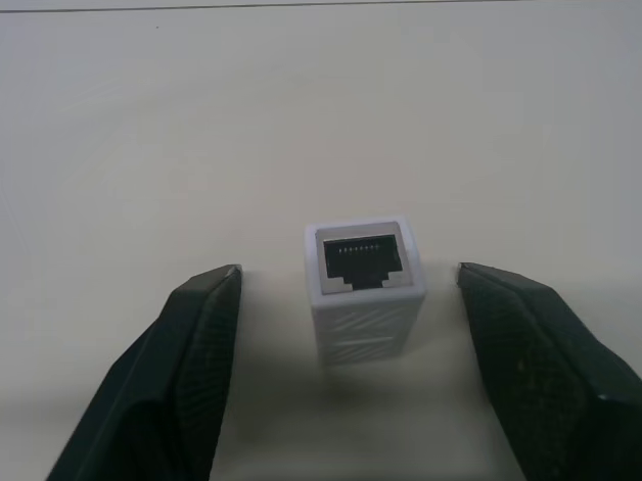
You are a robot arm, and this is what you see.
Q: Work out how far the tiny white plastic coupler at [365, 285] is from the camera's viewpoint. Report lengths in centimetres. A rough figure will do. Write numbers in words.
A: eight centimetres
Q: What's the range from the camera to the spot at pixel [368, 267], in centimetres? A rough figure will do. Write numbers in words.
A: eight centimetres
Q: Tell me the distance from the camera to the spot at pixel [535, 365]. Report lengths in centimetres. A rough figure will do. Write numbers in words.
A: seven centimetres
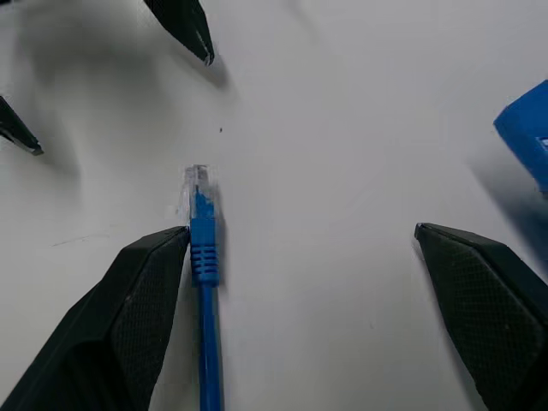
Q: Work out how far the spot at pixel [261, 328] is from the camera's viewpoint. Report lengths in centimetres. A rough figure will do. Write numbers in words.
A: ten centimetres
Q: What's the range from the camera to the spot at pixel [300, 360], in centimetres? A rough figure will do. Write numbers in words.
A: nine centimetres
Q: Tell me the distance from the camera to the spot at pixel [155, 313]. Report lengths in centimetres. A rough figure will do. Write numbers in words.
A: seven centimetres
